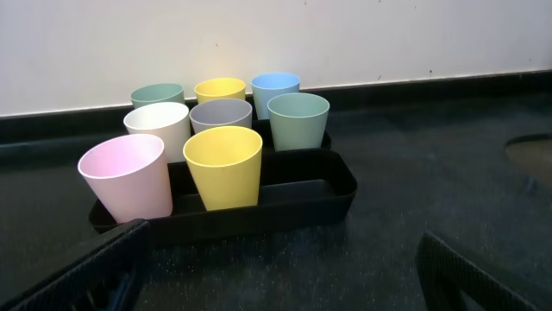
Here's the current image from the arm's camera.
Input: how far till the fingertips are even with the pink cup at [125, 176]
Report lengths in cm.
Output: Roughly 12.1 centimeters.
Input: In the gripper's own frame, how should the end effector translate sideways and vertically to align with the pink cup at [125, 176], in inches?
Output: In the gripper's frame, pointing the fingers straight at the pink cup at [125, 176] calls for a shift of 5.1 inches left and 1.7 inches down.
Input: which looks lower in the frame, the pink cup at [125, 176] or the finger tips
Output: The finger tips are lower in the frame.
